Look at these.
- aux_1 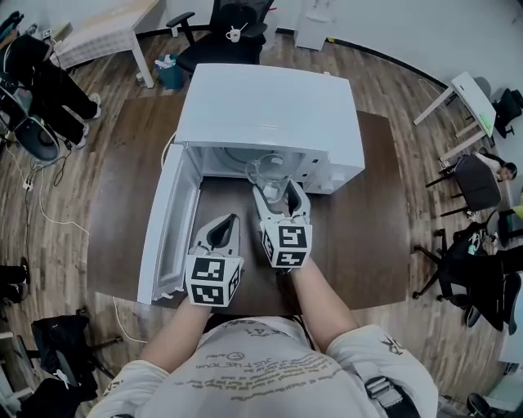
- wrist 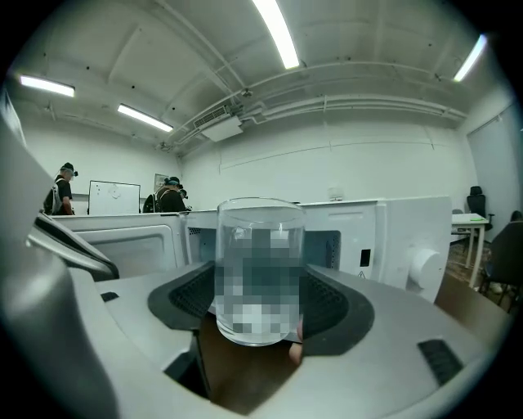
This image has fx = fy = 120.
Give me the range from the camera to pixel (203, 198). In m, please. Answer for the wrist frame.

approx. 3.28 m

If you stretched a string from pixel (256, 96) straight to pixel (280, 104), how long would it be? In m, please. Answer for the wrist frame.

approx. 0.51 m

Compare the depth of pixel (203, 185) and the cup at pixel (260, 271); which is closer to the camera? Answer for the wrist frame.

the cup at pixel (260, 271)

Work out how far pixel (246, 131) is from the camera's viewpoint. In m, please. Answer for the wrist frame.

approx. 2.77 m

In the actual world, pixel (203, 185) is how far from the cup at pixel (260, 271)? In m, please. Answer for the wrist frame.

approx. 3.67 m

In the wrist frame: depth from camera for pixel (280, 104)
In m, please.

approx. 2.06 m

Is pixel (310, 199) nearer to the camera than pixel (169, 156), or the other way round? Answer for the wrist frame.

pixel (310, 199)

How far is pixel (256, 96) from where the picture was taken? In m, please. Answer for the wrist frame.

approx. 1.98 m

